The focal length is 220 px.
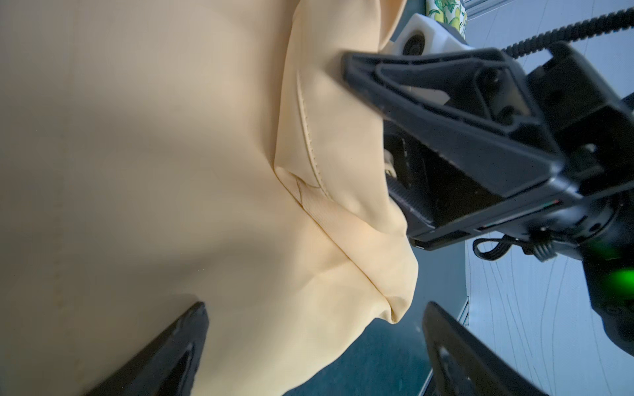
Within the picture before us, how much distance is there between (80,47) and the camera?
0.069m

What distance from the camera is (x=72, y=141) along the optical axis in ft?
0.227

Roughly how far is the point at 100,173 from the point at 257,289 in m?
0.079

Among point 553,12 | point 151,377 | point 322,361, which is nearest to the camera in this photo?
point 151,377

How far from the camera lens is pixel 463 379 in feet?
0.251

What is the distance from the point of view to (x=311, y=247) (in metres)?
0.137

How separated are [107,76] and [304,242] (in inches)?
4.28

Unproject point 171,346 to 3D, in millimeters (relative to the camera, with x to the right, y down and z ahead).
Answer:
(-46, 48, 72)

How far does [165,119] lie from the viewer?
0.085 m

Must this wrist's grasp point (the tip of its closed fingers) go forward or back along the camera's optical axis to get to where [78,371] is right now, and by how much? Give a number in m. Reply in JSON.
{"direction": "back", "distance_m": 0.023}

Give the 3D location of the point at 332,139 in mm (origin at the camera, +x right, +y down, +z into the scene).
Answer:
(8, -20, 91)

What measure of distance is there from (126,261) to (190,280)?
2.3 centimetres

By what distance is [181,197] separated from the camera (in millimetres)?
90

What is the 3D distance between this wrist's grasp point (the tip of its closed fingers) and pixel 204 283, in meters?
0.049

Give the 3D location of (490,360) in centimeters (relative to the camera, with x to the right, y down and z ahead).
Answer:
(5.1, 4.6, 6.4)

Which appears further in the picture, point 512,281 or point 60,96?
point 512,281

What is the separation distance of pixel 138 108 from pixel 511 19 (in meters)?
0.800

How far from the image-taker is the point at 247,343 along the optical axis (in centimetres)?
11.1

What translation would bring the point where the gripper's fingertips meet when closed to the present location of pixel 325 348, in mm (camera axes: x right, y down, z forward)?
(9, 48, 56)

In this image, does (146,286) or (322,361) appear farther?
(322,361)

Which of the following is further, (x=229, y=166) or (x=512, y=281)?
(x=512, y=281)

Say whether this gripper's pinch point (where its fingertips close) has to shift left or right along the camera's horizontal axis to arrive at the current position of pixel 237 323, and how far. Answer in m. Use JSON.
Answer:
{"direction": "left", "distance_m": 0.036}

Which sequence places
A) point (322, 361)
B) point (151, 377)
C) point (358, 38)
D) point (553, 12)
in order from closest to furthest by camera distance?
point (151, 377)
point (358, 38)
point (322, 361)
point (553, 12)

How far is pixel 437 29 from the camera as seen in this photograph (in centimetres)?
13.5

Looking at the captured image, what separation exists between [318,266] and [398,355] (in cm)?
20.4

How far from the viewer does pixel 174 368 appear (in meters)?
0.078

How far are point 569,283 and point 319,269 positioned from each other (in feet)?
2.129
